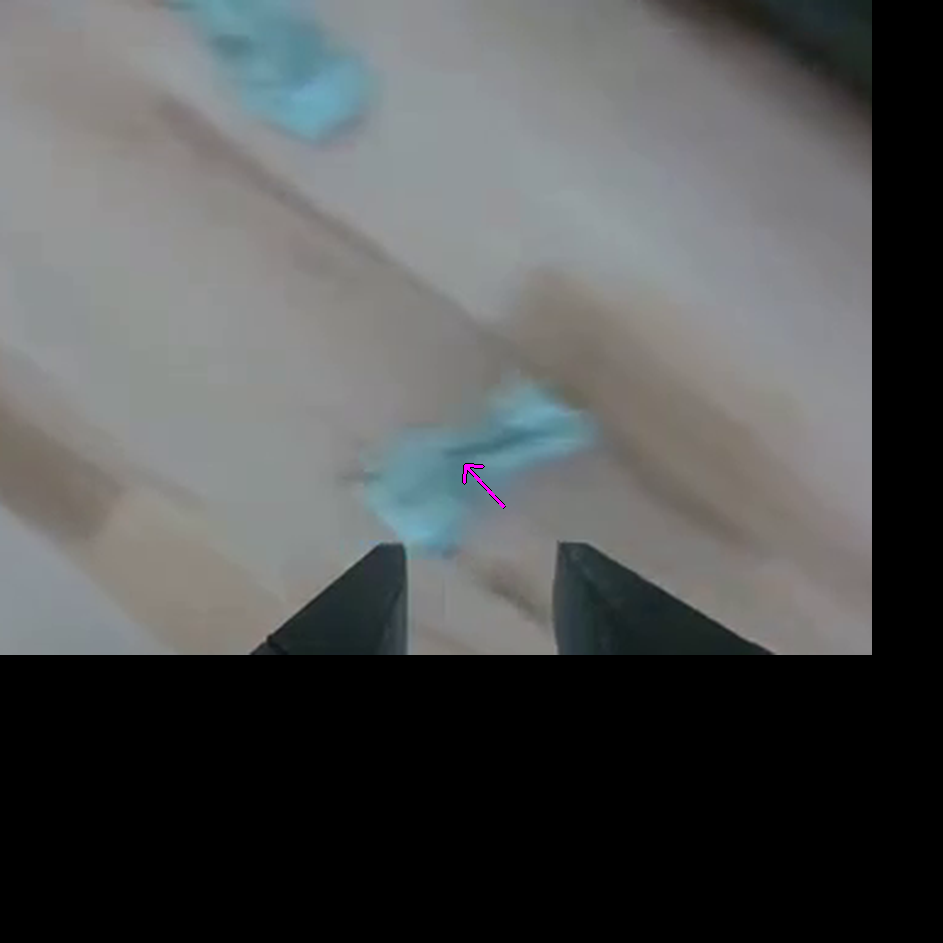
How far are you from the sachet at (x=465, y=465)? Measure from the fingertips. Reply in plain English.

Estimated at 97 millimeters.

